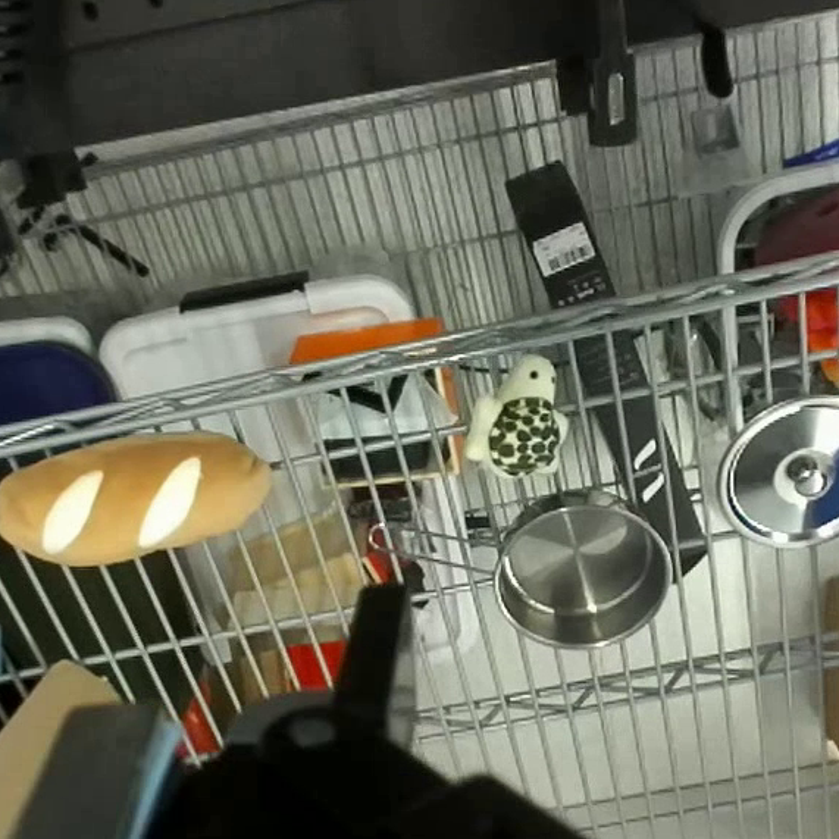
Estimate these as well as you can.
<question>Determine whether the turtle toy is wider than 0.93 inches. True or false?</question>
<answer>True.</answer>
<question>Report the depth value at the bread loaf @ [134, 495]. No need to be exact. Don't use digits.</question>
<answer>Twenty-one inches.</answer>
<question>Find the real distance, not the image one, between the silver lid @ [805, 466] and the turtle toy @ [519, 426]. No need to be exact. Don't use digits.</question>
<answer>Seven inches.</answer>
<question>Give the depth of the silver lid @ [805, 466] relative to the camera. No need to be exact. Don't use digits.</question>
<answer>Twenty-four inches.</answer>
<question>Depth of the turtle toy from the viewer? No need to be exact. Don't use digits.</question>
<answer>Twenty-two inches.</answer>
